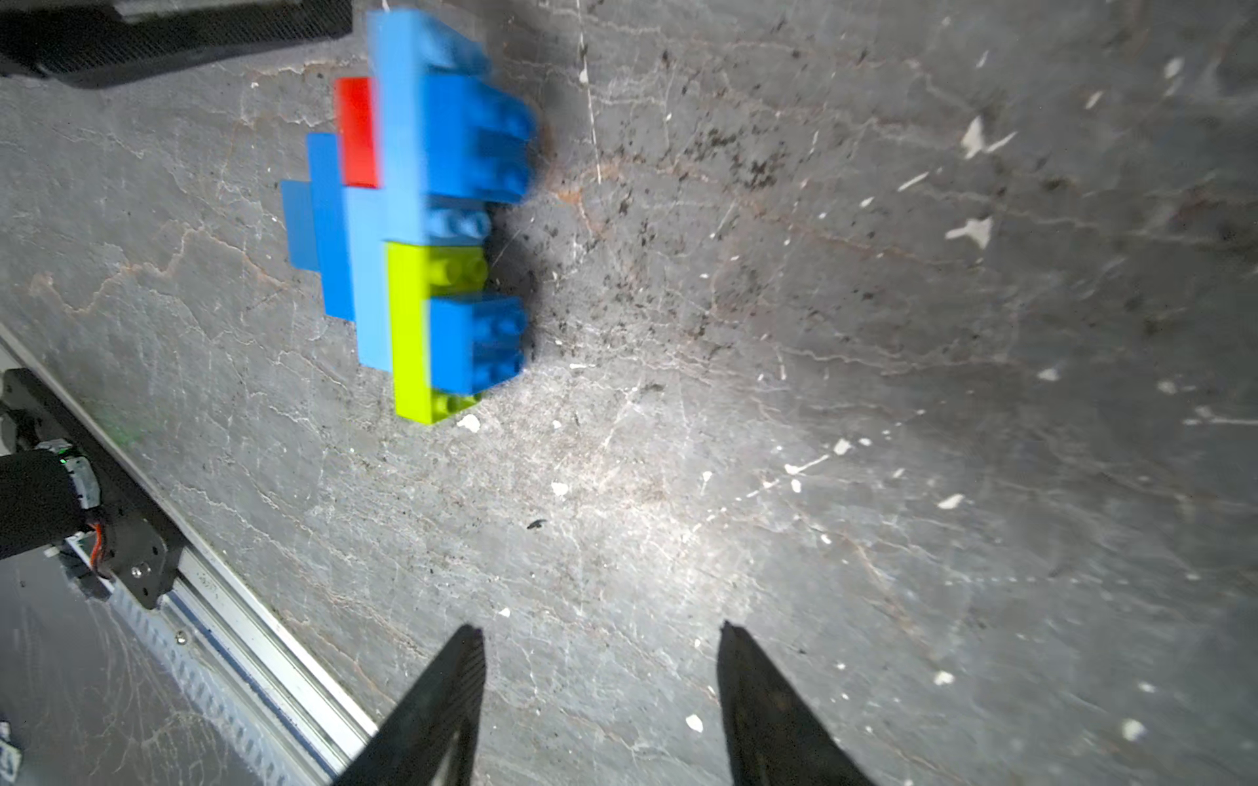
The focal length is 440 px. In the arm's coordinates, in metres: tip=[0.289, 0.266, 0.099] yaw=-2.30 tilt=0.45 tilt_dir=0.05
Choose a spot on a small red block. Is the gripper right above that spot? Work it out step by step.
Small red block: at (356, 116)
Going straight down, the gripper lands at: (680, 496)
Gap right in the image ≈ -0.100 m
Gap up in the image ≈ 0.125 m
Image right, in the arm's axes = (cos(yaw), sin(yaw)) = (cos(-2.30), sin(-2.30)) = (-0.666, -0.746)
Image up, in the arm's axes = (-sin(yaw), cos(yaw)) = (0.746, -0.666)
Move = gap right × image right + gap up × image up = -0.100 × (-0.666, -0.746) + 0.125 × (0.746, -0.666) = (0.160, -0.009) m
Goal = tip + move = (0.289, 0.266) + (0.160, -0.009) = (0.449, 0.257) m
Length of the move = √(0.160² + (-0.009)²) = 0.160 m
Lined up (within 0.02 m)? 0.160 ≥ 0.02, so no
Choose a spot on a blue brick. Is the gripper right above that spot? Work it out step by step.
Blue brick: at (478, 323)
Going straight down, the gripper lands at: (680, 496)
Gap right in the image ≈ -0.064 m
Gap up in the image ≈ 0.064 m
Image right, in the arm's axes = (cos(yaw), sin(yaw)) = (cos(-2.30), sin(-2.30)) = (-0.666, -0.746)
Image up, in the arm's axes = (-sin(yaw), cos(yaw)) = (0.746, -0.666)
Move = gap right × image right + gap up × image up = -0.064 × (-0.666, -0.746) + 0.064 × (0.746, -0.666) = (0.090, 0.005) m
Goal = tip + move = (0.289, 0.266) + (0.090, 0.005) = (0.379, 0.271) m
Length of the move = √(0.090² + 0.005²) = 0.090 m
Lined up (within 0.02 m)? 0.090 ≥ 0.02, so no
